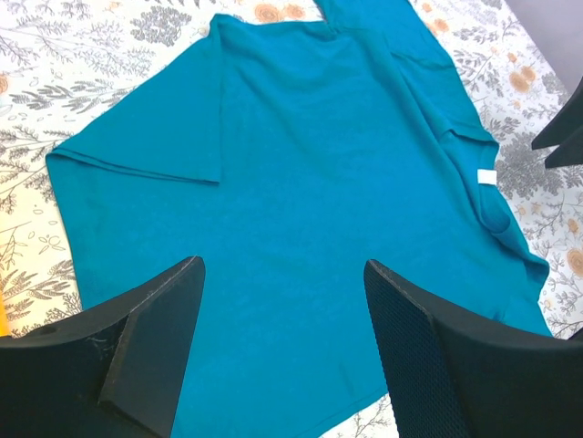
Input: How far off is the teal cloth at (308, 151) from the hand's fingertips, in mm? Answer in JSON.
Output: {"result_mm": 272}
